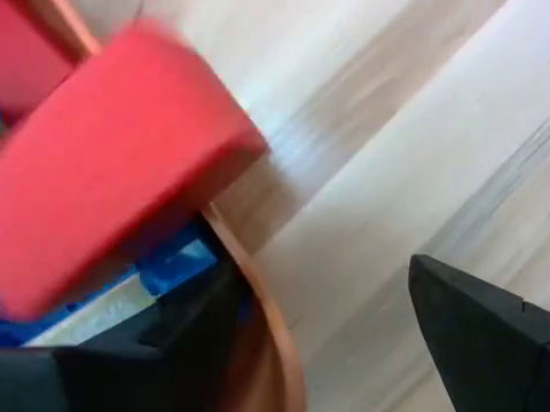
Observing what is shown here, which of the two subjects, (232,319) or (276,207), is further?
(276,207)

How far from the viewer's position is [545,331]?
0.198 feet

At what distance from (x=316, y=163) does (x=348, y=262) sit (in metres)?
0.041

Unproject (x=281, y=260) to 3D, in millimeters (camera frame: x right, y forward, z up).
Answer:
(3, 146, -21)

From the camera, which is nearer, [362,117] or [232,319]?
[232,319]

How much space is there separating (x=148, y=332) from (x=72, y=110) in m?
0.047

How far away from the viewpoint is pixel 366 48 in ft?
0.473

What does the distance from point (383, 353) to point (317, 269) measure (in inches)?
1.64

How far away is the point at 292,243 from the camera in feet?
0.479

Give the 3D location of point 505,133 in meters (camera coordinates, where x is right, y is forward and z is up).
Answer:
(0.090, 0.140, 0.028)

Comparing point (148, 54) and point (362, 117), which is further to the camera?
point (362, 117)

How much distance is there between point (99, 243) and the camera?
74 mm

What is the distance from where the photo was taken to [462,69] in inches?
5.56

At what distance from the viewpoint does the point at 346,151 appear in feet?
0.474

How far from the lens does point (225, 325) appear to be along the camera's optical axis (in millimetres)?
89

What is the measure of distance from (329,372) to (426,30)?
0.459 ft

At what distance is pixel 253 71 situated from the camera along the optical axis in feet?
0.484

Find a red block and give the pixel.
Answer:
(92, 188)
